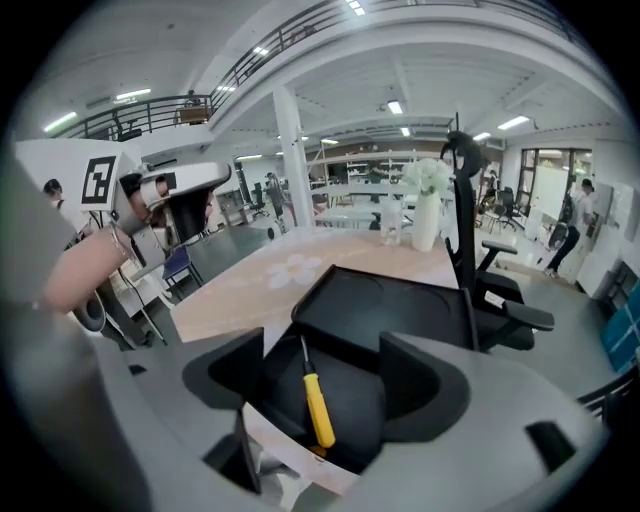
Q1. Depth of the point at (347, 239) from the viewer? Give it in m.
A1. Looks like 0.620 m.

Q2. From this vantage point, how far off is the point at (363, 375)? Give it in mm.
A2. Its depth is about 198 mm.

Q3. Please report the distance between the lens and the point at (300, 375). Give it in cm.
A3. 20.8 cm.

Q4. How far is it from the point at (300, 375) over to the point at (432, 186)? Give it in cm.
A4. roughly 51.1 cm

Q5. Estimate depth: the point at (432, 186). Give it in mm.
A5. Approximately 322 mm.

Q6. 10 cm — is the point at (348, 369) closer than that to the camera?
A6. Nope

